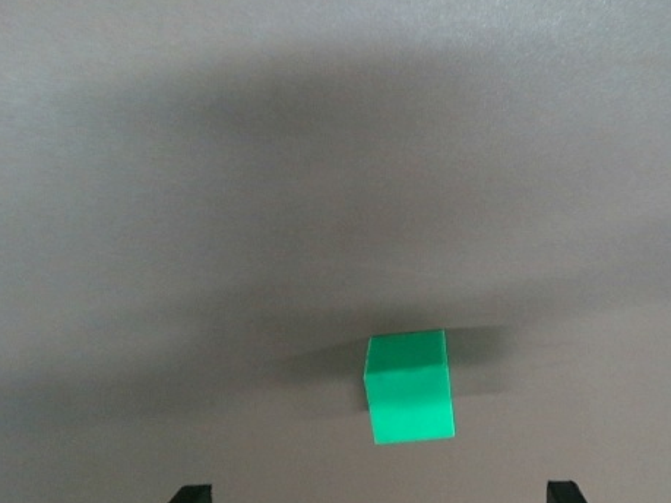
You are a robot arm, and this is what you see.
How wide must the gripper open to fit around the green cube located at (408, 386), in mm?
around 36 millimetres
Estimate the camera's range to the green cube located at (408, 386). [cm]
around 24 centimetres
